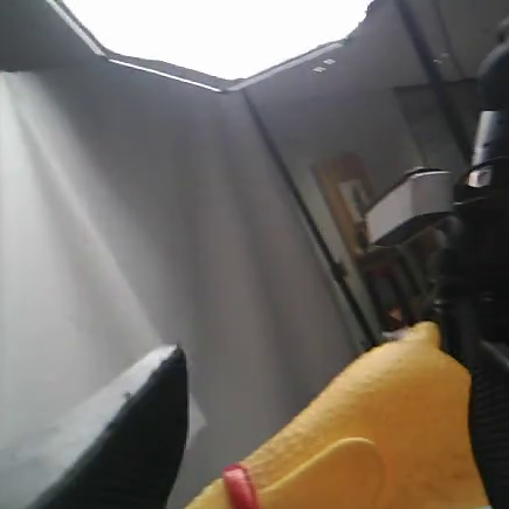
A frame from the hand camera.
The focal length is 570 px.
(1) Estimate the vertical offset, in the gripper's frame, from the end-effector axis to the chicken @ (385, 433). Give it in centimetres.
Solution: down by 7.7 cm
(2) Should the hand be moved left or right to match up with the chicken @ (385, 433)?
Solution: right
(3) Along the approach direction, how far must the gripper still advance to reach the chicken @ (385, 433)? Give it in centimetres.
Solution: 9.2 cm
